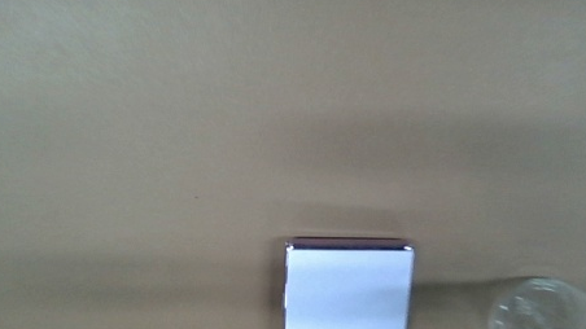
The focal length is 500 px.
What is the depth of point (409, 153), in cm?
29.5
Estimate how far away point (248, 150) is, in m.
0.289
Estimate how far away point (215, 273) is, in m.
0.307
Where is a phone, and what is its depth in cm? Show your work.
Pixel: (348, 307)
Endpoints: (283, 308), (409, 308)
Size in pixels = 409 - 283 = 126 px
Physical size ≈ 7.7 cm
Distance = focal length × physical size / size in pixels = 500 × 7.7 / 126 = 30.6 cm
